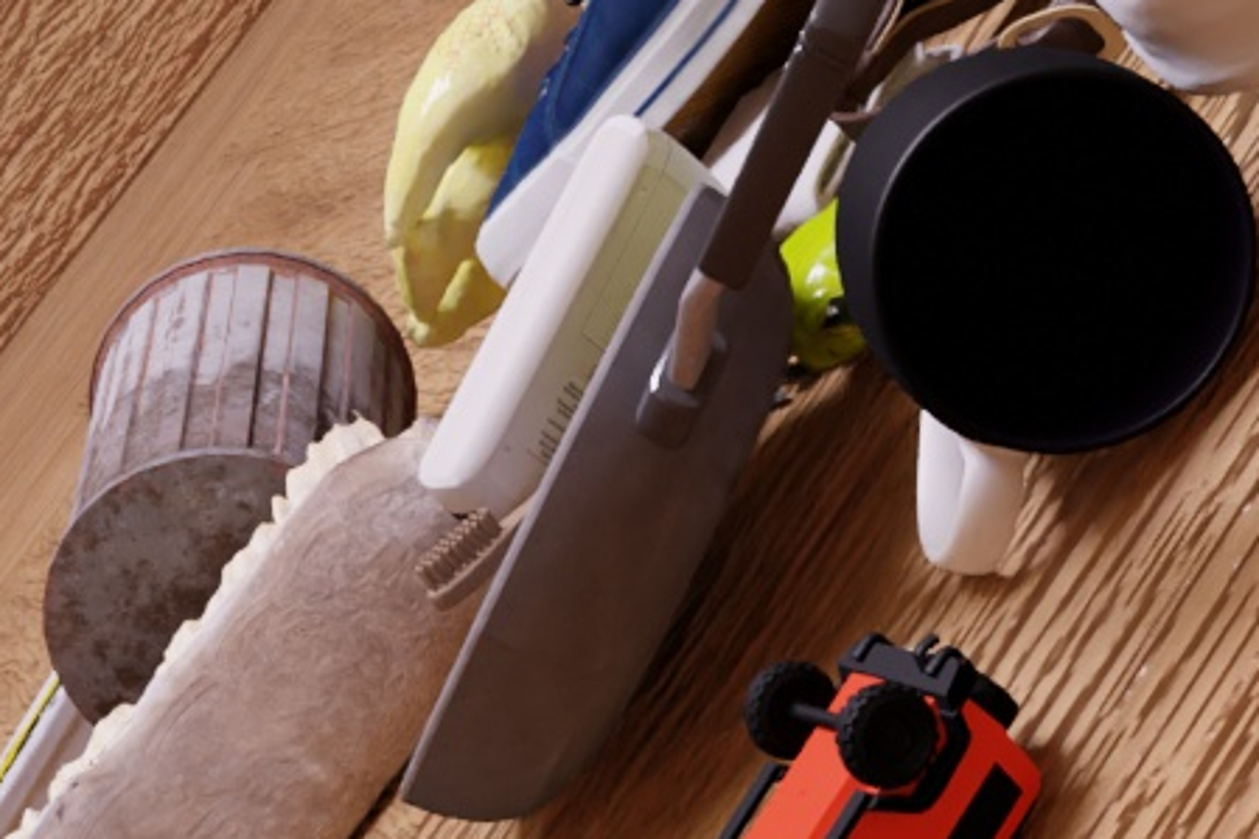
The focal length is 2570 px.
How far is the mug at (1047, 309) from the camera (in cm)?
58.5
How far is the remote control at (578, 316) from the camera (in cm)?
79.7
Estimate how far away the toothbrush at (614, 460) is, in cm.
77.8
